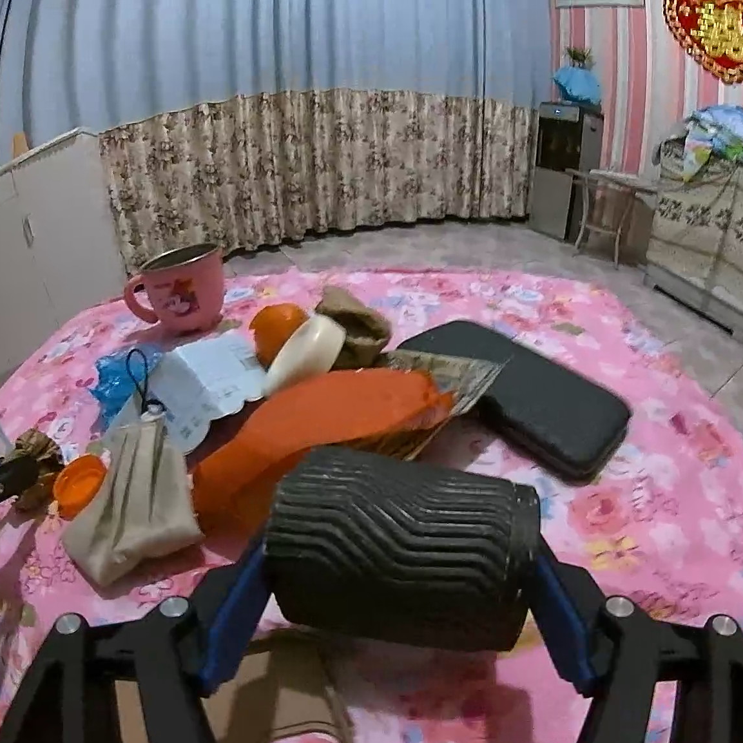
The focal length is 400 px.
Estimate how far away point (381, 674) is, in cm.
12.2
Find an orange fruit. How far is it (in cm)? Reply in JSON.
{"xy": [278, 324], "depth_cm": 25.8}
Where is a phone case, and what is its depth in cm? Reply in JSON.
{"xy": [290, 726], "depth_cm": 10.6}
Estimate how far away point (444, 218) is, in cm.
261.1
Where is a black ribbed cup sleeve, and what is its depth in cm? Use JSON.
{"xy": [403, 550], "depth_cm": 9.5}
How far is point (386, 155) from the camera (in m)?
2.058
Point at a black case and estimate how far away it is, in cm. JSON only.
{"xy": [541, 397], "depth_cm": 22.8}
